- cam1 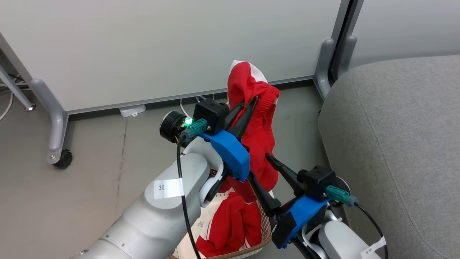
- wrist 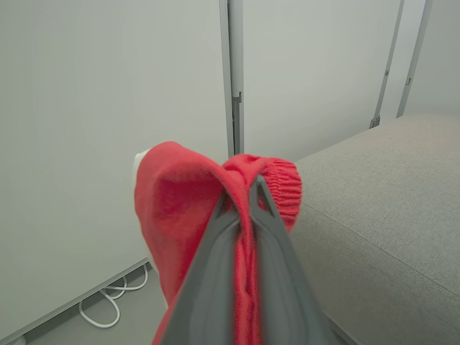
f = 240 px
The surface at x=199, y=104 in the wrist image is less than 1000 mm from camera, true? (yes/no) yes
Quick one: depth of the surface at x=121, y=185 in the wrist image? 594 mm
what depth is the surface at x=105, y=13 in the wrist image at 450 mm
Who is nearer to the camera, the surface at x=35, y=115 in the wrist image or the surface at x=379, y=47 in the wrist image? the surface at x=35, y=115 in the wrist image
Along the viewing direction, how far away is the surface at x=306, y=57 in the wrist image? 822 mm
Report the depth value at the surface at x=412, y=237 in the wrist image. 355 mm
